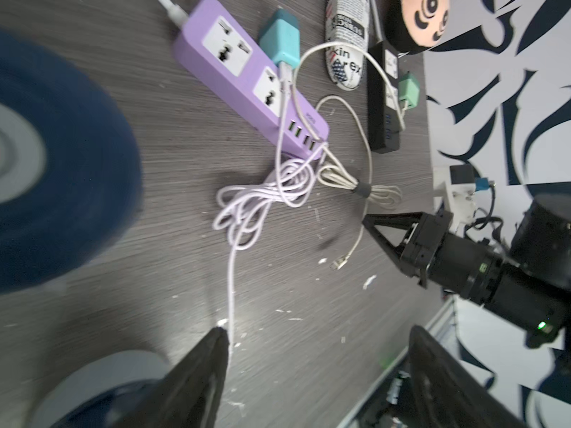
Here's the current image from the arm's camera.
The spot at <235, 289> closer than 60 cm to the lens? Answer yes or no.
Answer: yes
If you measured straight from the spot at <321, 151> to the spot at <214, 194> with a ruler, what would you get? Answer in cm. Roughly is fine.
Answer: 12
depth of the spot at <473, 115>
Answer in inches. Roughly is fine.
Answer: 19
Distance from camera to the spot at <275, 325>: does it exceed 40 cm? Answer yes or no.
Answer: no
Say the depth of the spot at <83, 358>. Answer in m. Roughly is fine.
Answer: 0.18
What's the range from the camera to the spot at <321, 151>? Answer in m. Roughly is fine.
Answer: 0.27
